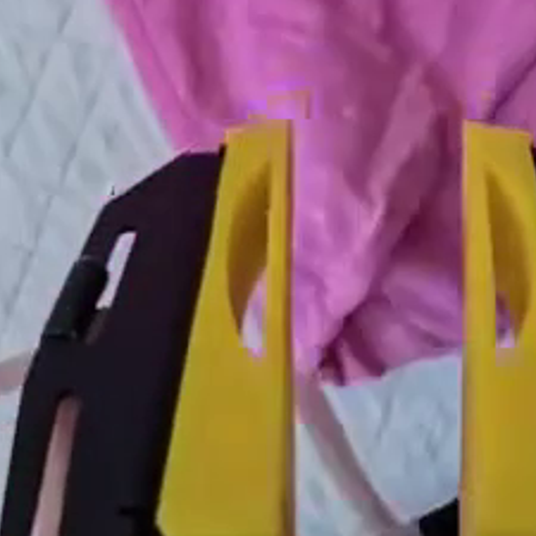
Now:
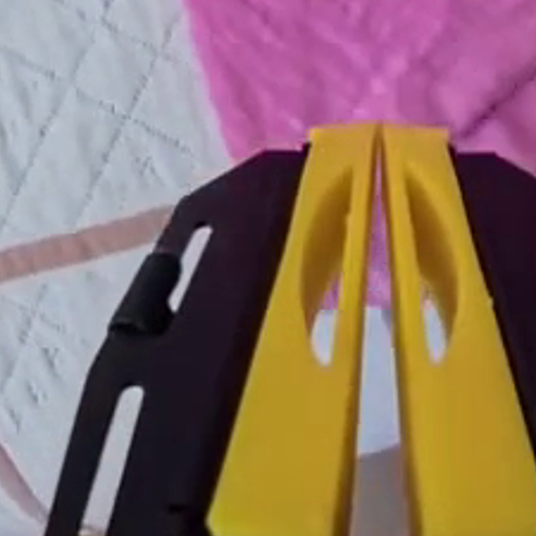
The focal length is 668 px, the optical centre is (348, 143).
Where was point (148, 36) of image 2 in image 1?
[46, 178]
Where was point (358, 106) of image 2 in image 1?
hidden
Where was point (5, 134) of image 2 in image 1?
out of view
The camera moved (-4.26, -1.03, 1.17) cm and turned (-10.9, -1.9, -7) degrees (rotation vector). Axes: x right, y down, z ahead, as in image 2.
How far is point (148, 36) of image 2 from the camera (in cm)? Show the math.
Same point in image 1: (46, 178)
Lens distortion: too large to triangulate
Depth by eye ≈ 29.4 cm
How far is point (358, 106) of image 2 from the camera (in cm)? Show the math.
Same point in image 1: hidden, so can't triangulate
Depth by eye ≈ 28.7 cm
